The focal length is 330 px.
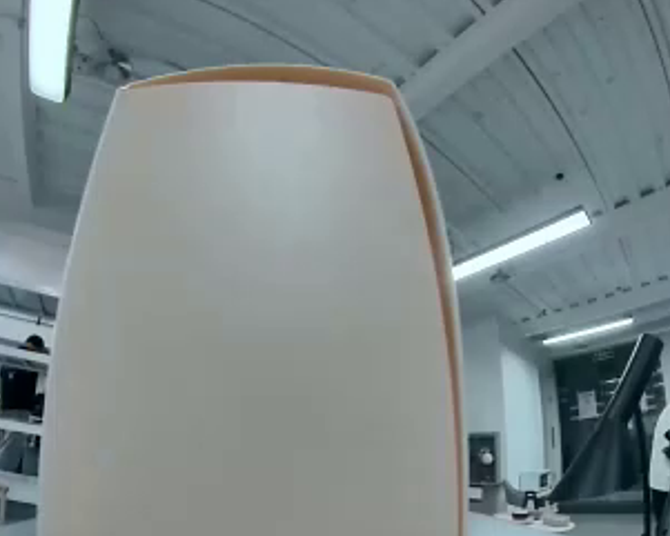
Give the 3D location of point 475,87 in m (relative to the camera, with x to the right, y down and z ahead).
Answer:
(0.814, -1.029, 1.863)

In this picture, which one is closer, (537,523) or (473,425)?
(537,523)

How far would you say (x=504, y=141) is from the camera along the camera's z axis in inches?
85.56

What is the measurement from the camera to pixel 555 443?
4.808 m

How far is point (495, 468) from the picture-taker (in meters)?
3.570

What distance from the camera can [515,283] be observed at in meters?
3.823

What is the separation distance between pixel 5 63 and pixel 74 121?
0.611m

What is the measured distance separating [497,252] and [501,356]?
92.43 inches

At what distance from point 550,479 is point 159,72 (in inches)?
231.46

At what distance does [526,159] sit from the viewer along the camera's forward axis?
227.4 centimetres

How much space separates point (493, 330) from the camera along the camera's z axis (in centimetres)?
446.0

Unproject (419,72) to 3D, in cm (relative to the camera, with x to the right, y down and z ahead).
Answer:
(47.4, -104.5, 175.8)

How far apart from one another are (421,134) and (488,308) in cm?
300.9

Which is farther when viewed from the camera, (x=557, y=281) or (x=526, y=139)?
(x=557, y=281)

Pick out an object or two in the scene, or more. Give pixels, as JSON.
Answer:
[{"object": "box", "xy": [245, 372]}]

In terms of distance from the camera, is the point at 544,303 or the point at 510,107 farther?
the point at 544,303

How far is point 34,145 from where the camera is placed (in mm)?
1808

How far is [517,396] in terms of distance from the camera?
4.215 meters
